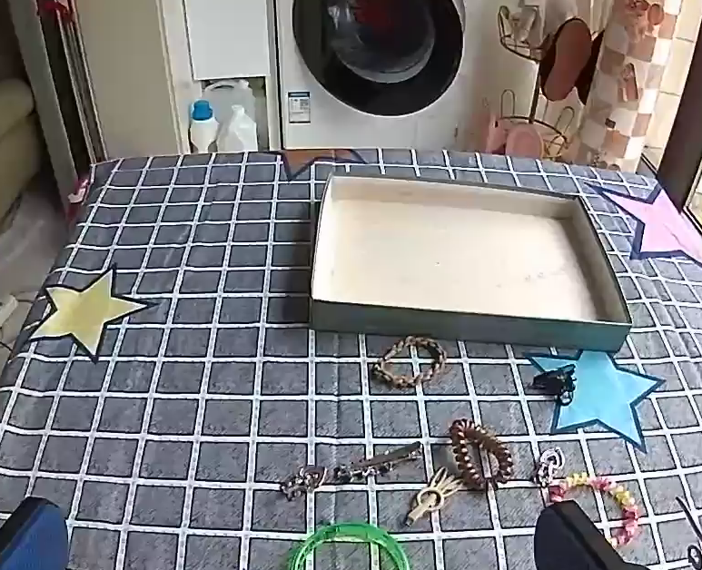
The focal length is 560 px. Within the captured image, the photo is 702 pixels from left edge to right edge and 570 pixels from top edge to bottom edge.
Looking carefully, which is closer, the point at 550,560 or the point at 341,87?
the point at 550,560

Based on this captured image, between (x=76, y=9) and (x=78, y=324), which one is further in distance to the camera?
(x=76, y=9)

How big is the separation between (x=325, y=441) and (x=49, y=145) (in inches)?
53.91

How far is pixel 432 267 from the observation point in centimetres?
54.7

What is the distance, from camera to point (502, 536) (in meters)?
0.345

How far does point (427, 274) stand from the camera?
0.536m

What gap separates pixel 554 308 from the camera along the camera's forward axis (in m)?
0.511

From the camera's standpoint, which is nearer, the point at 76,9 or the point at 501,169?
the point at 501,169

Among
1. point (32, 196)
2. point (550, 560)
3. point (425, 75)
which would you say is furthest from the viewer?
point (32, 196)

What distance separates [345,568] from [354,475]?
7.0 centimetres

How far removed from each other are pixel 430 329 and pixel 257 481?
0.193m

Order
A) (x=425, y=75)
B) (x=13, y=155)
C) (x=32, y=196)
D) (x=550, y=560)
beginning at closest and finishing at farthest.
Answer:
(x=550, y=560) < (x=13, y=155) < (x=425, y=75) < (x=32, y=196)

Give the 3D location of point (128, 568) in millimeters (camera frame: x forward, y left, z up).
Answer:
(313, 145, -185)

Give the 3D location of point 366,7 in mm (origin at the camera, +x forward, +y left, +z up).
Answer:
(1387, -55, 751)

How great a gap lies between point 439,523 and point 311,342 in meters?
0.189

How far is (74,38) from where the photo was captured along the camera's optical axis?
1103mm

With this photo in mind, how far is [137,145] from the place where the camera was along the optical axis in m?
1.375

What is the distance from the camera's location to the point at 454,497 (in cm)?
36.8

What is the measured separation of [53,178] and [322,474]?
1.582 m

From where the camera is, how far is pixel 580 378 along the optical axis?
45.4 cm

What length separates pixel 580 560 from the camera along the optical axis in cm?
8.7

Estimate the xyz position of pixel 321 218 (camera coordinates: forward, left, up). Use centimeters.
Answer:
(54.9, 2.8, 6.6)

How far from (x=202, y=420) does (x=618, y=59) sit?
1201 millimetres
